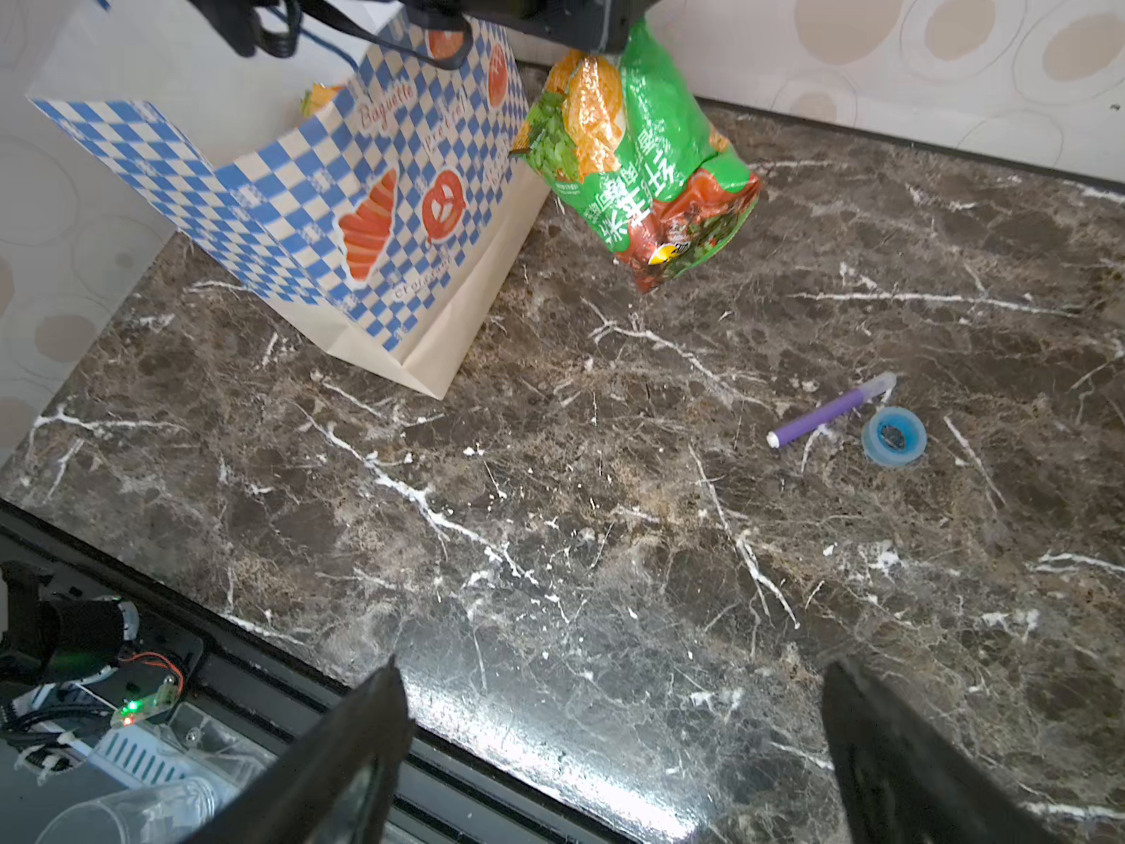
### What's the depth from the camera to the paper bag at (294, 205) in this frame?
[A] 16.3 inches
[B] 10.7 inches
B

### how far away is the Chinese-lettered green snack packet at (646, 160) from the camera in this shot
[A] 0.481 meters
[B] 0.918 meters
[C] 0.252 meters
C

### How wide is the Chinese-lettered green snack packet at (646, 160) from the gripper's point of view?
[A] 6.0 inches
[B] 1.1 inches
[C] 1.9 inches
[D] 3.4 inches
D

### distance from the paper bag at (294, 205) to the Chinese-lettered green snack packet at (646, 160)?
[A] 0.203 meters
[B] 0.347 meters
A

